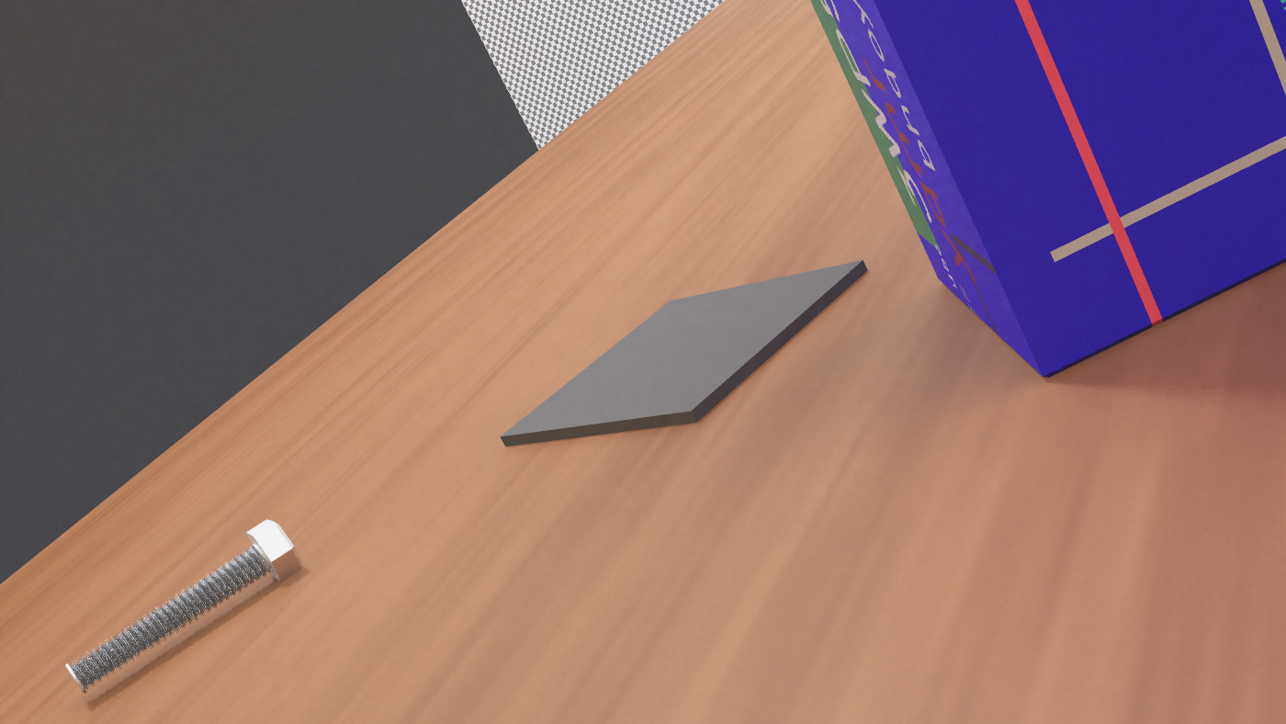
Please tell me whether pixel column 1003, row 262 or the bolt seen at column 194, row 602 is farther from the camera. Answer: the bolt seen at column 194, row 602
Compute the depth of the tile seen at column 684, row 357 in camera coordinates. Answer: approx. 0.285 m
For this image, is pixel column 1129, row 214 less than 0.097 m away from the camera? Answer: no
From where this photo was taken, how far away is pixel column 653, row 273? Answer: approx. 0.362 m
Please tell me the depth of pixel column 721, row 504 as seen from the camera. Answer: approx. 0.222 m
Determine whether pixel column 90, row 61 is positioned at a distance of less than 0.4 m from the camera. Answer: no
I'd like to know which is nearer the camera: pixel column 501, row 316 or pixel column 910, row 30. Answer: pixel column 910, row 30
